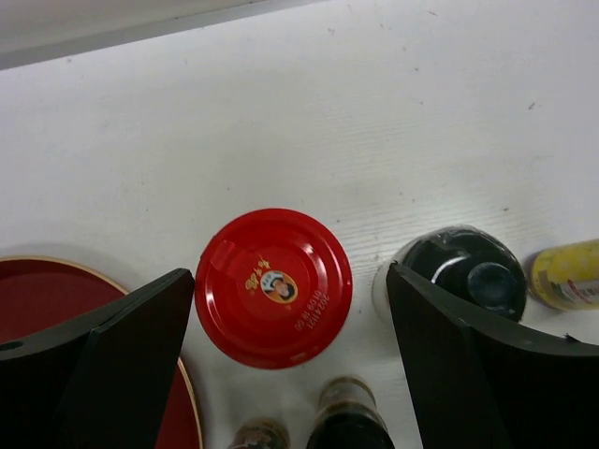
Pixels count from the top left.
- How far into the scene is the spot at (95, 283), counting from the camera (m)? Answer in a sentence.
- The distance from the camera to the spot at (95, 283) is 0.293 metres.
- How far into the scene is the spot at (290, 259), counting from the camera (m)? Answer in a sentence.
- The distance from the camera to the spot at (290, 259) is 0.151 metres.
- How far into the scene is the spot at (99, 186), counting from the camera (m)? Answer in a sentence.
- The distance from the camera to the spot at (99, 186) is 0.316 metres.
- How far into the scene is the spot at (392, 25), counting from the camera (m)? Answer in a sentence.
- The distance from the camera to the spot at (392, 25) is 0.324 metres.
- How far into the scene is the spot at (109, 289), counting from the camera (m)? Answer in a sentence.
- The distance from the camera to the spot at (109, 289) is 0.291 metres.
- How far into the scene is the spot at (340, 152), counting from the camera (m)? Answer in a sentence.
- The distance from the camera to the spot at (340, 152) is 0.302 metres.
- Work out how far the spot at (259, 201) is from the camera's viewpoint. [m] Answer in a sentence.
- The spot at (259, 201) appears at a camera distance of 0.300 metres.
